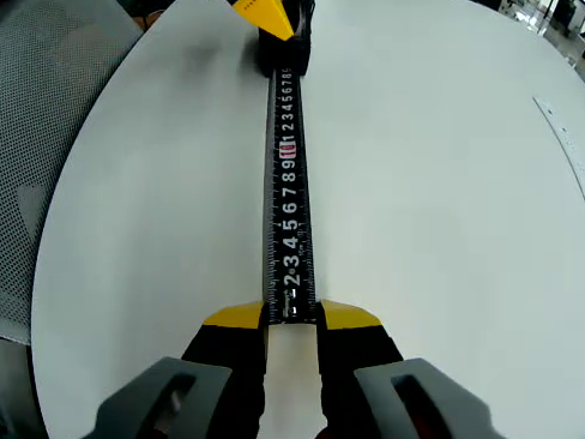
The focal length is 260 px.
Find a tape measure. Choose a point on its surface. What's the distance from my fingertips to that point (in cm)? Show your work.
Where the fingertips would meet: pixel (292, 299), depth: about 12.5 cm
Tape measure: pixel (290, 284), depth: about 11.3 cm
Ahead = object depth - fingertip depth = 11.3 - 12.5 = -1.2 cm
Right of the fingertips: about -0.1 cm
Down from the fingertips: about -1.4 cm
Total distance = sqrt(ahead^2 + right^2 + down^2) = sqrt((-1.2)^2 + (-0.1)^2 + (-1.4)^2) = 1.8 cm
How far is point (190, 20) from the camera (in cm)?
30.7
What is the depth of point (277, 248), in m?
0.122
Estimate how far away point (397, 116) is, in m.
0.190
